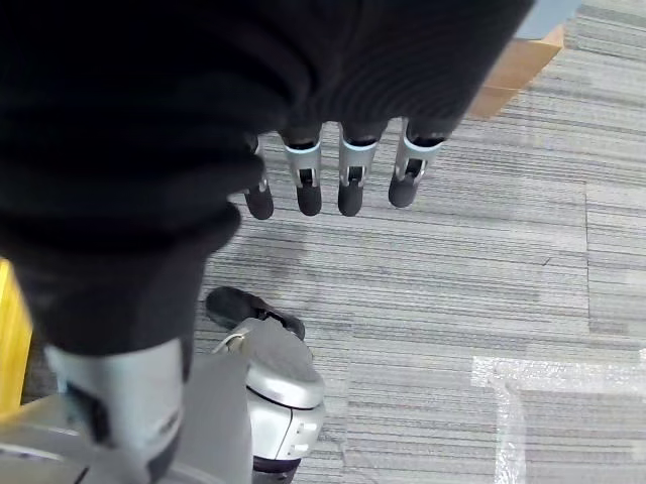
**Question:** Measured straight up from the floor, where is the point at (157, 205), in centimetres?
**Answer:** Its height is 54.9 cm.

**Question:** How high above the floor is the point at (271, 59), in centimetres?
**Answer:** It's 55.1 cm up.

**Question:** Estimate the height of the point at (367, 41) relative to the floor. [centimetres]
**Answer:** Its height is 54.6 cm.

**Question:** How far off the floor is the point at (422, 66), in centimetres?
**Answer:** Its height is 53.6 cm.

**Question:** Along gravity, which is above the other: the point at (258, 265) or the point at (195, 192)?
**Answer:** It's the point at (195, 192).

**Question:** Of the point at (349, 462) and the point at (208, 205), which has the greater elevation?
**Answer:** It's the point at (208, 205).

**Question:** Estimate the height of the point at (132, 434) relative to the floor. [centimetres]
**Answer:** It's 49.3 cm up.

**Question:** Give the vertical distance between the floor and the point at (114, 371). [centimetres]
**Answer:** It's 52.5 cm up.

